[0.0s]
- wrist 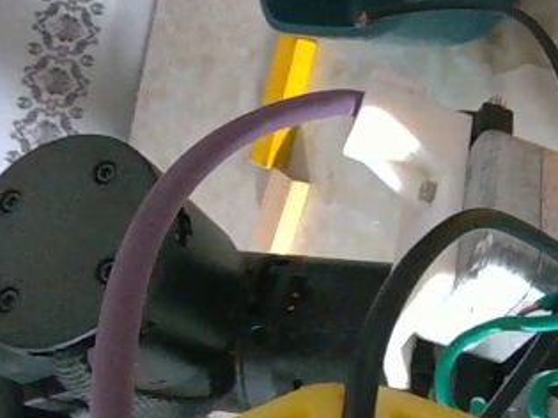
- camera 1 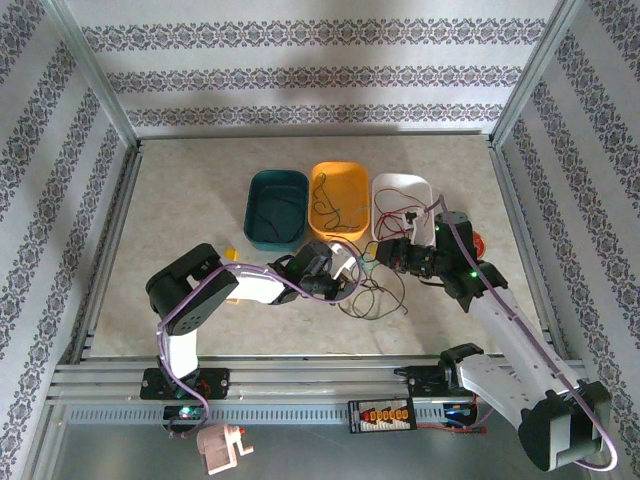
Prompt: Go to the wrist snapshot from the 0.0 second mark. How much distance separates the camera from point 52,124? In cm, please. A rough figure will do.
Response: 79 centimetres

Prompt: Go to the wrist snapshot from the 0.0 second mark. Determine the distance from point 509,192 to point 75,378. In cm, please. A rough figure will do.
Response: 12 centimetres

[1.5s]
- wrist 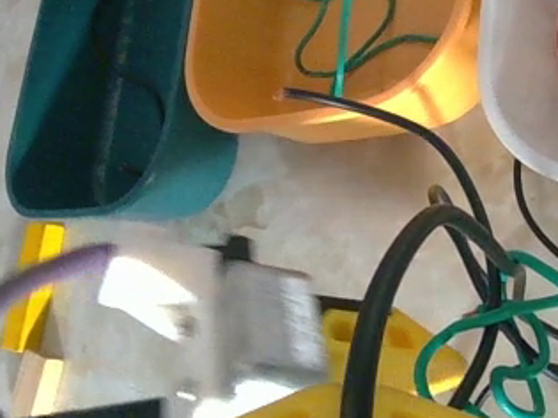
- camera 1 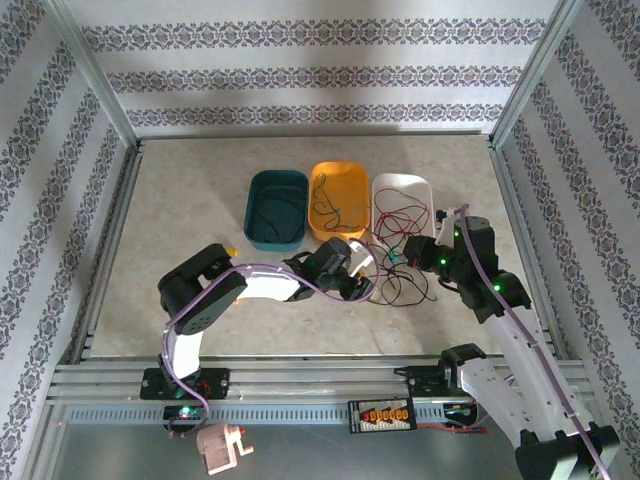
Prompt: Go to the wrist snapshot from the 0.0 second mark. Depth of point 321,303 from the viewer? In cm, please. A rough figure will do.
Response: 22 centimetres

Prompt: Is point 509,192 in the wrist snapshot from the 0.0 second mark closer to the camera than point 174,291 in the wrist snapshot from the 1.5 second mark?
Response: yes

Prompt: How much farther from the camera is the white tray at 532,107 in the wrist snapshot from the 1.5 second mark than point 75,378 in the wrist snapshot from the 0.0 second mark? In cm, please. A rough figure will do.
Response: 7 centimetres

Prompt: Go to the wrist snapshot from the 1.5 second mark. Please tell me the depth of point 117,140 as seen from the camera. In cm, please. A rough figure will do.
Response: 50 centimetres

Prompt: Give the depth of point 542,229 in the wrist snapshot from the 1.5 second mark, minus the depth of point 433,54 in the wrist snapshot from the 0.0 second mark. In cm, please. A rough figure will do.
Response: -8 centimetres

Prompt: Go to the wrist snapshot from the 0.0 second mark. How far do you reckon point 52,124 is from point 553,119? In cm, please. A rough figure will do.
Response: 62 centimetres

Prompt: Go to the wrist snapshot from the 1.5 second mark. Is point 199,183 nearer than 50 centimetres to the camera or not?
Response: yes

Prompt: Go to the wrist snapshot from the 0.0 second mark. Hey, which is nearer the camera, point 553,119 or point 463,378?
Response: point 463,378

